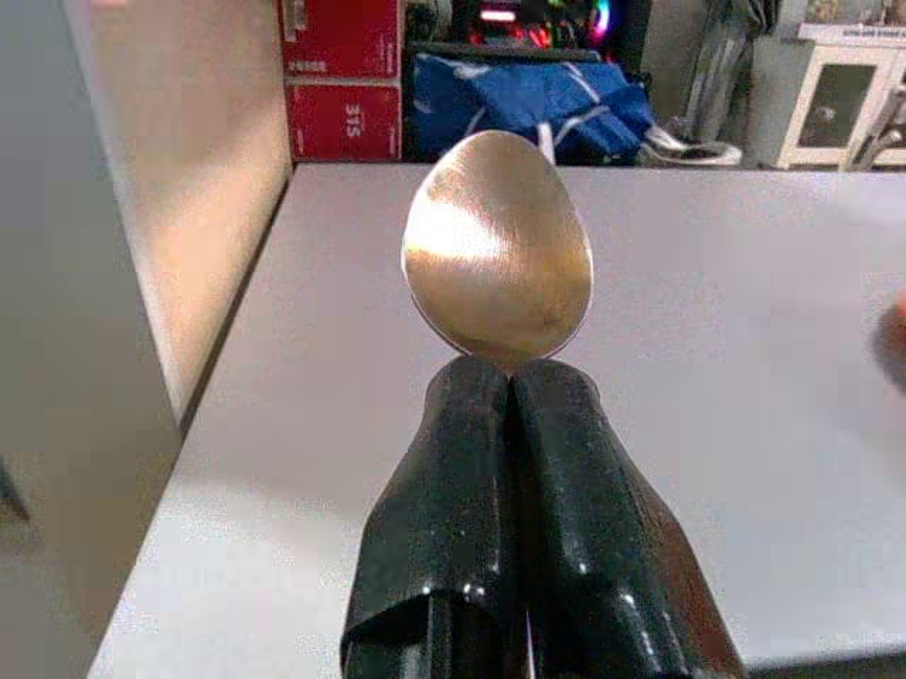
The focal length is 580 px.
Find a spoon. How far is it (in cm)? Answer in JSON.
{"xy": [497, 268], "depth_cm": 12.7}
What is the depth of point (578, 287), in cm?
12.8
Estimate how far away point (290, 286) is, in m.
0.400
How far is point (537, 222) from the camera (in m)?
0.131
